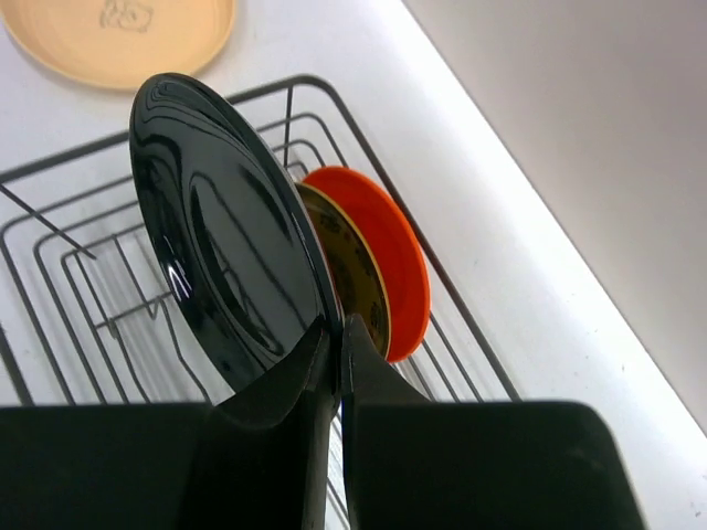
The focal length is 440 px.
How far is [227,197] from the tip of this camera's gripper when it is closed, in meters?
0.069

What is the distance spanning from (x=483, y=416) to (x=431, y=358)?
1.230 ft

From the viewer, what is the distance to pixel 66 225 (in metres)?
0.357

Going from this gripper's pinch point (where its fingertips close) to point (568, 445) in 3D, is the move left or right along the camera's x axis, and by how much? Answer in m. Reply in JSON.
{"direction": "right", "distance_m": 0.021}

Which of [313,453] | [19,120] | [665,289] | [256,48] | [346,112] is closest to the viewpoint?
[313,453]

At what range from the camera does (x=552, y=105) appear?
0.404 metres

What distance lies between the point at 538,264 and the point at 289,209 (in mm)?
377

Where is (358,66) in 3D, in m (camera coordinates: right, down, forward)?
(0.003, -0.214, 0.461)

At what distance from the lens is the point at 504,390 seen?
40.4cm

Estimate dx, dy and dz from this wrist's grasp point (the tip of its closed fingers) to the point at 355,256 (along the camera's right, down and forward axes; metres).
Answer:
(0.005, -0.027, 0.134)

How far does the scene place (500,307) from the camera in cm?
42.7

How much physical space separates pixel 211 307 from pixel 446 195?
0.979 ft

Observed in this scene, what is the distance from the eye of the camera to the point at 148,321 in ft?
1.156

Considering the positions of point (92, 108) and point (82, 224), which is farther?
point (92, 108)

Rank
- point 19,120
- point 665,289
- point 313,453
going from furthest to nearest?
1. point 665,289
2. point 19,120
3. point 313,453

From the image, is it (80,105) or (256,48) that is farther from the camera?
(256,48)

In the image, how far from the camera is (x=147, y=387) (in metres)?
0.340

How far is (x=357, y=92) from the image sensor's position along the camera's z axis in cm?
45.3

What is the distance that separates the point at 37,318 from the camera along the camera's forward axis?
334 mm

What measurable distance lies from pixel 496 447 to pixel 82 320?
384mm

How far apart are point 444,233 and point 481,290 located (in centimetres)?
6.7

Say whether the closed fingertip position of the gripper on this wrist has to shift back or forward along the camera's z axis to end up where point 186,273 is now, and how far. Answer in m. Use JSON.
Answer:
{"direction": "forward", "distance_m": 0.068}

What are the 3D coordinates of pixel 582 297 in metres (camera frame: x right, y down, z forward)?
(0.236, 0.031, 0.450)

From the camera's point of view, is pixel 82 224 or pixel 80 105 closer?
pixel 82 224

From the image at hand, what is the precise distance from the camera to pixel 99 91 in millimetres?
391

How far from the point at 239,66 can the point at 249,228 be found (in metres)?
0.327

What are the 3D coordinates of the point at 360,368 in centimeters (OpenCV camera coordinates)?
(0.1, 2.2, 9.5)
